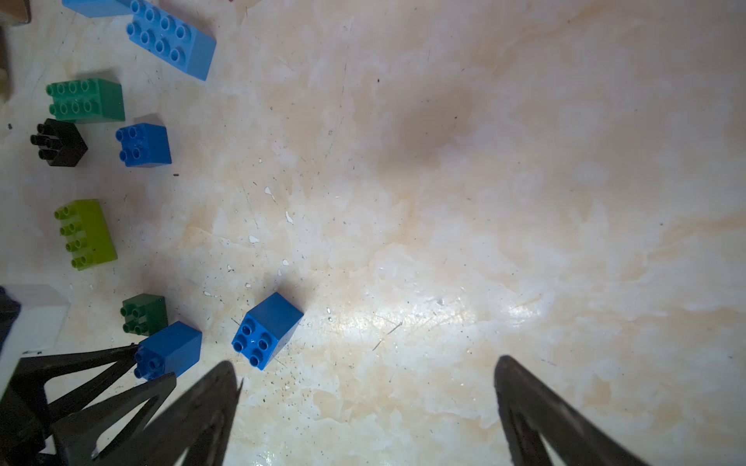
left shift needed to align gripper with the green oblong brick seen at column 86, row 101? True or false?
true
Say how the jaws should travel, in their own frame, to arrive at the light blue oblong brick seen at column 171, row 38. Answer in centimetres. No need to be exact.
left 15 centimetres; up 12 centimetres; forward 18 centimetres
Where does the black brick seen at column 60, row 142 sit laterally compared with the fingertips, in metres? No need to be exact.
left 0.30 metres
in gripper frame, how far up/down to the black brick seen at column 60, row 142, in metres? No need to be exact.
up 0.04 metres
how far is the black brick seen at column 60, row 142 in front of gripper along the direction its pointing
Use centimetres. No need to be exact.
20 centimetres
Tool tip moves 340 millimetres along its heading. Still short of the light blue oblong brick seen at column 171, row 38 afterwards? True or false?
false
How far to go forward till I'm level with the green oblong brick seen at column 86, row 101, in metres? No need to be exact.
0.19 metres
